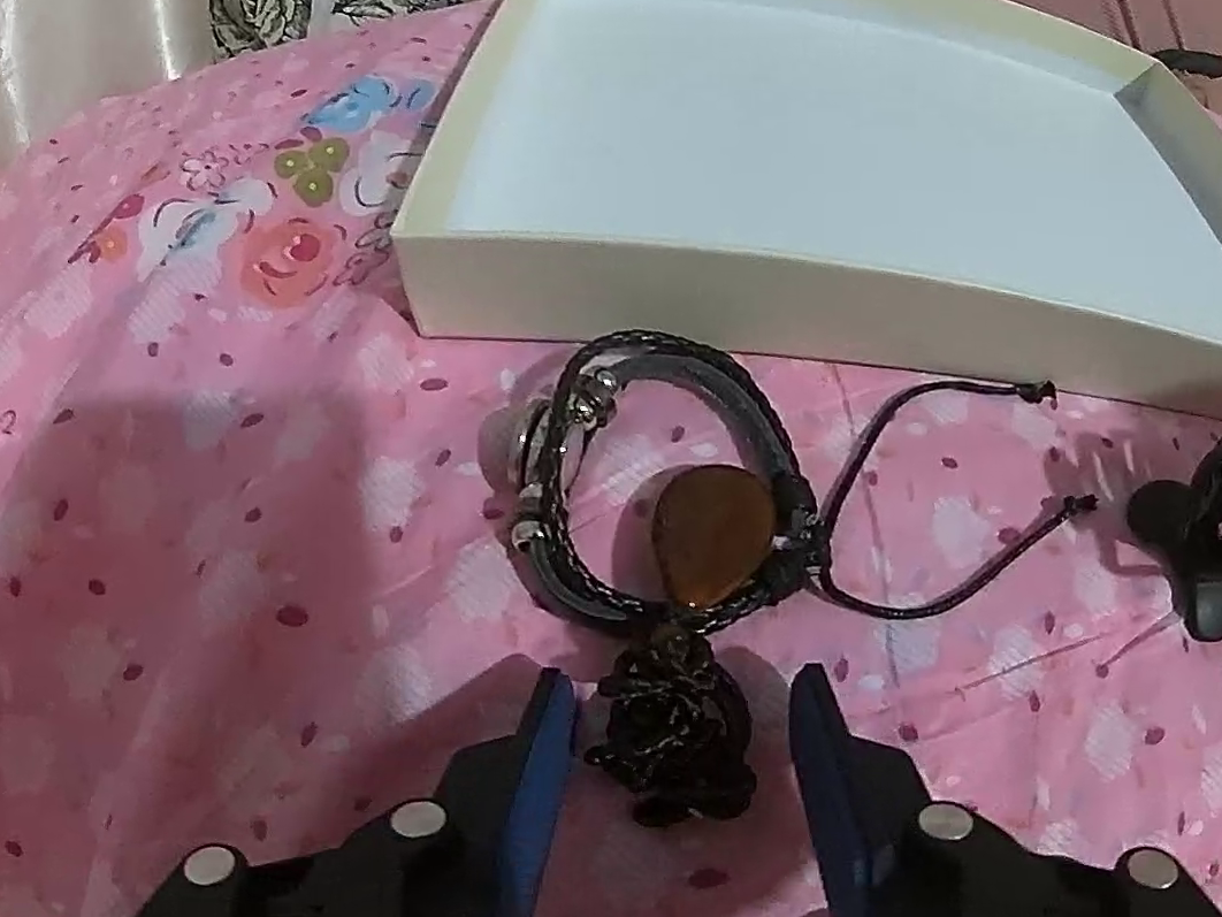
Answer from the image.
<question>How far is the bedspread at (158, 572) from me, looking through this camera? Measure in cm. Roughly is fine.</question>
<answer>Estimated at 12 cm.</answer>
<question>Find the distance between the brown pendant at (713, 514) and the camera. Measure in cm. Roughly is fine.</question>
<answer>14 cm or so.</answer>
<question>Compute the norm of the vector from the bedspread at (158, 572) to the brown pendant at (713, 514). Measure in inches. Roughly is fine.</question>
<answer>Roughly 5 in.</answer>
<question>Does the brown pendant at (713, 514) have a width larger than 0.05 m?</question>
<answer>no</answer>
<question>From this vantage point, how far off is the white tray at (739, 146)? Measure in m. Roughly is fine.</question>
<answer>About 0.21 m.</answer>
